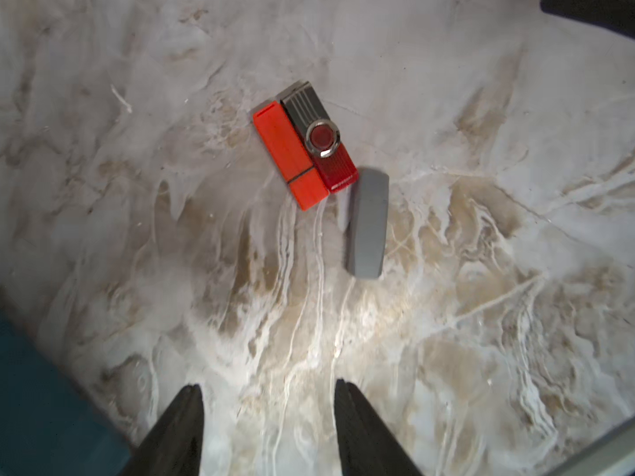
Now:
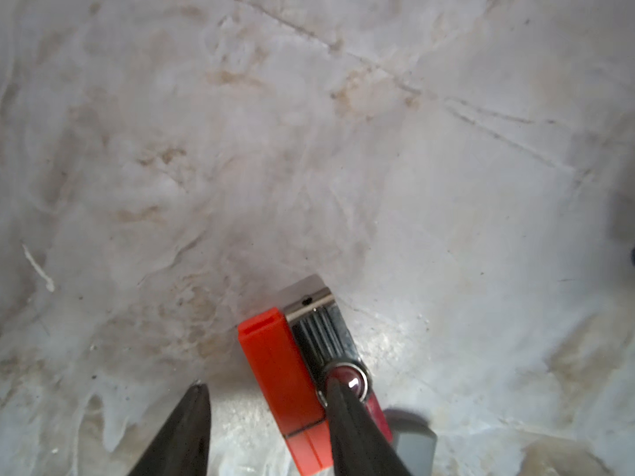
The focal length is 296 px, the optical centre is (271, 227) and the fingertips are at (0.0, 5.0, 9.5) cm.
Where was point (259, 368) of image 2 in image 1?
[267, 139]
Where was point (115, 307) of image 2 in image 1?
[172, 118]
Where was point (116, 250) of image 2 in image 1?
[170, 80]
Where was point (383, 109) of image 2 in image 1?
out of view
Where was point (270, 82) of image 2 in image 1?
out of view
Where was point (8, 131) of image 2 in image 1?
[96, 11]
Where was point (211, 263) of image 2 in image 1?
[231, 82]
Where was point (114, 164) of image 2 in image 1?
[164, 24]
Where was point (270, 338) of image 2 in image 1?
[273, 117]
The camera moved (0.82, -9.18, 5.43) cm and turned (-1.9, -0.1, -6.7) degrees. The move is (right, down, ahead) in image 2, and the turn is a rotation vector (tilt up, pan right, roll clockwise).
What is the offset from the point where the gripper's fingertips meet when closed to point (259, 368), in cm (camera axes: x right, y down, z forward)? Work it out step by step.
Match in image 1: (267, 139)
Lens distortion: small
With the camera's turn undone = (267, 139) rotated by (1.9, 0.1, 6.7) degrees = (278, 128)
Shift in y = 128 - 368 = -240 px
Pixels from centre = 128 - 227 = -99 px
Depth = (focal length × move down - pixels from centre × move ahead) / shift = (296 × (-9.18) - (-99) × 5.43) / (-240) = (-2717.28 - (-537.57)) / (-240) = -2179.71 / (-240) = 9.1 cm
Right of the camera ≈ -0.4 cm
Down from the camera ≈ 4.0 cm
From the fingertips = (right, down, depth) - fingertips = (-0.4, 4.0, 9.1) - (0.0, 5.0, 9.5) = (-0.4, -1.0, -0.4) cm
Would the fingertips close on that exact spot? maybe
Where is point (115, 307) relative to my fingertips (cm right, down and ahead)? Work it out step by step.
Match in image 1: (172, 118)
Lens distortion: small
With the camera's turn undone = (172, 118) rotated by (1.9, 0.1, 6.7) degrees = (185, 96)
Shift in y = 96 - 307 = -211 px
Pixels from centre = 96 - 227 = -131 px
Depth = (focal length × move down - pixels from centre × move ahead) / shift = (296 × (-9.18) - (-131) × 5.43) / (-211) = (-2717.28 - (-711.33)) / (-211) = -2005.95 / (-211) = 9.5 cm
Right of the camera ≈ -5.0 cm
Down from the camera ≈ 2.4 cm
From the fingertips = (right, down, depth) - fingertips = (-5.0, 2.4, 9.5) - (0.0, 5.0, 9.5) = (-5.0, -2.6, 0.0) cm
Would the fingertips close on that exact spot? no
